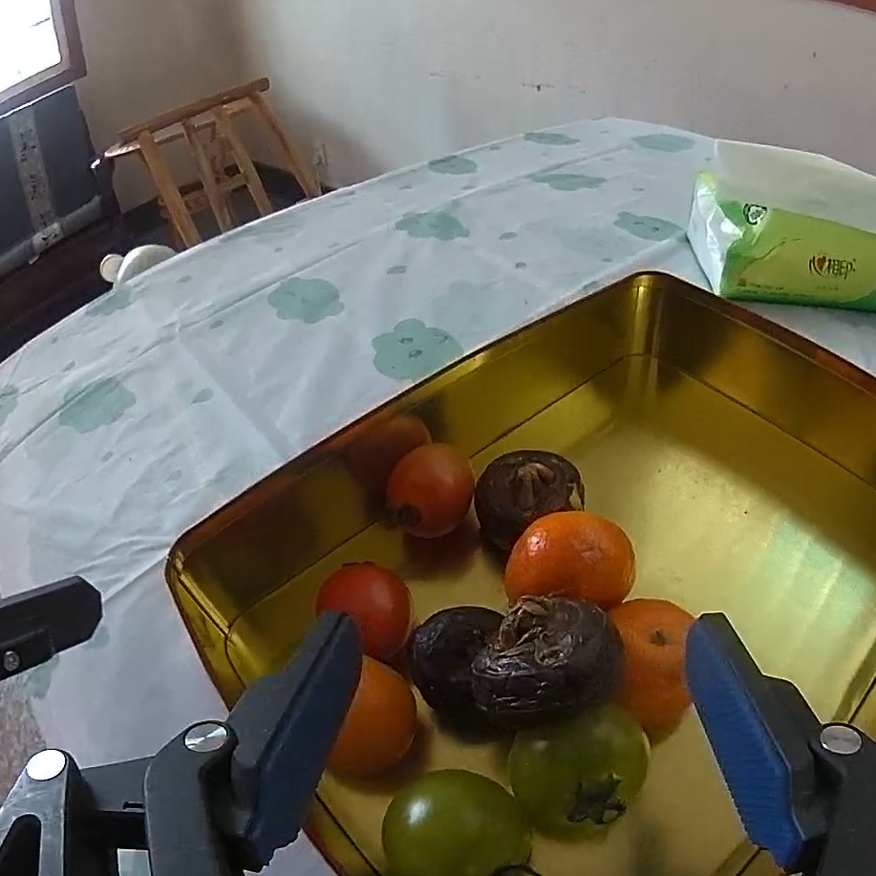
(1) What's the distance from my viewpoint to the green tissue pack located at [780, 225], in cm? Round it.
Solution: 30 cm
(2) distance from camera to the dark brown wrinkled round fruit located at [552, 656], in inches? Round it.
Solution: 5 in
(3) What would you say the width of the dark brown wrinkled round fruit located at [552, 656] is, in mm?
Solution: 36 mm
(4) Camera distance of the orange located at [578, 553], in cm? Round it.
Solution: 17 cm
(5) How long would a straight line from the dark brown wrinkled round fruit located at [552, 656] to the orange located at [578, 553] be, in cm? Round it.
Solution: 4 cm
